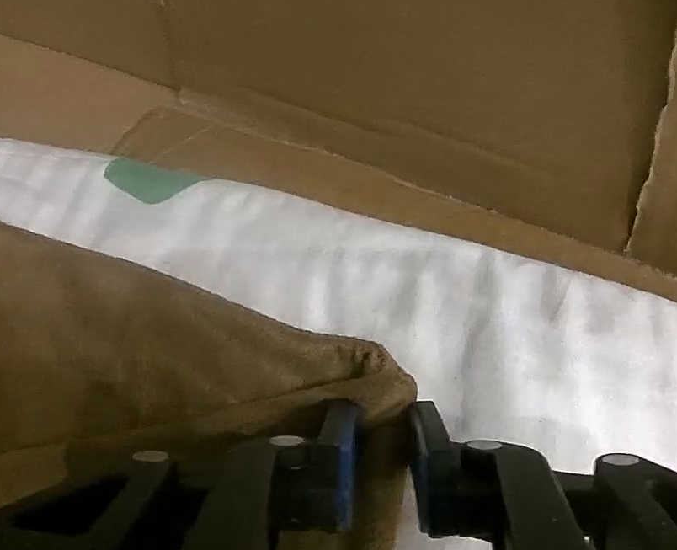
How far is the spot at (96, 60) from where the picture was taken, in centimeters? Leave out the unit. 30.4
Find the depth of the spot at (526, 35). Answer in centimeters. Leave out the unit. 15.5
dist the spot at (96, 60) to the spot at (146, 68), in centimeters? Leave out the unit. 4.5
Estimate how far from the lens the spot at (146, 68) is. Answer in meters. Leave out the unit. 0.282
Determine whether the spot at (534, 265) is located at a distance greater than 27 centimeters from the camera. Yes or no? no
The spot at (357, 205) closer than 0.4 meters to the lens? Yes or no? yes
